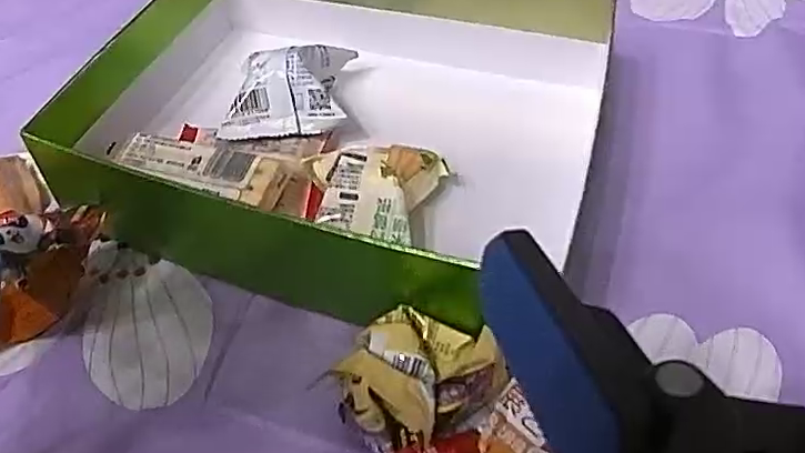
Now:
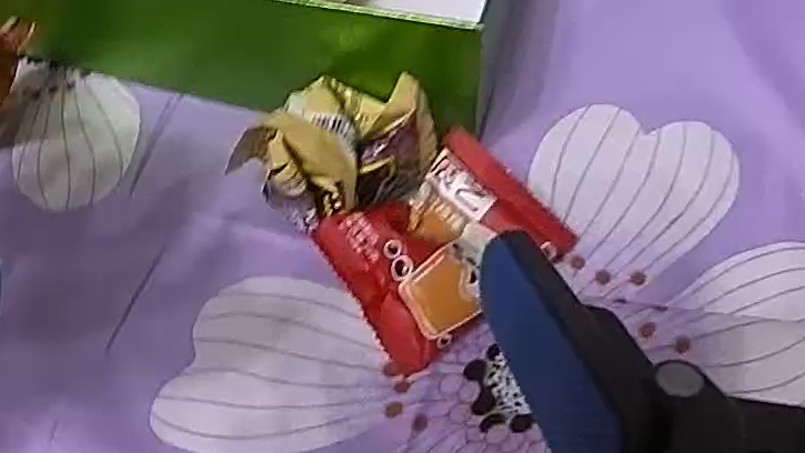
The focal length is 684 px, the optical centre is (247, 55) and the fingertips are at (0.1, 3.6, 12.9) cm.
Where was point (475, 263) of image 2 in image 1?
out of view
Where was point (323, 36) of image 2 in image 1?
[403, 266]
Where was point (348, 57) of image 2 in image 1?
[426, 286]
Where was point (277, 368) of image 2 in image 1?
out of view
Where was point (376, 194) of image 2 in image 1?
[450, 428]
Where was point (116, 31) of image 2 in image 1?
[188, 227]
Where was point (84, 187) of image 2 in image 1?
[159, 387]
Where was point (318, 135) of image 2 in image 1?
[401, 383]
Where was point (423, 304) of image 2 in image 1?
out of view
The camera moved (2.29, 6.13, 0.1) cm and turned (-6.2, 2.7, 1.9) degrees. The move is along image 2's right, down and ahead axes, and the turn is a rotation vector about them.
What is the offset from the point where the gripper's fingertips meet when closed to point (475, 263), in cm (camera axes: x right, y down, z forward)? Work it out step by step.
Match in image 1: out of view, so can't triangulate
Depth by eye ≈ 21.0 cm
Right of the camera ≈ 7.5 cm
Down from the camera ≈ 6.9 cm
From the fingertips = (right, down, depth) − fingertips = (7.5, 6.9, 21.0) − (0.1, 3.6, 12.9) = (7.4, 3.3, 8.1) cm
Between the fingers? no
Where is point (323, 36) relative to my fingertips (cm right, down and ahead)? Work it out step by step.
Match in image 1: (403, 266)
Lens distortion: too large to triangulate
Depth by eye ≈ 25.4 cm
Right of the camera = (x − centre x) × depth / focal length = (323 − 247) × 25.4 / 684 = 2.8 cm
Down from the camera = (y − centre y) × depth / focal length = (36 − 55) × 25.4 / 684 = -0.7 cm
From the fingertips = (right, down, depth) − fingertips = (2.8, -0.7, 25.4) − (0.1, 3.6, 12.9) = (2.7, -4.3, 12.5) cm
Between the fingers? no
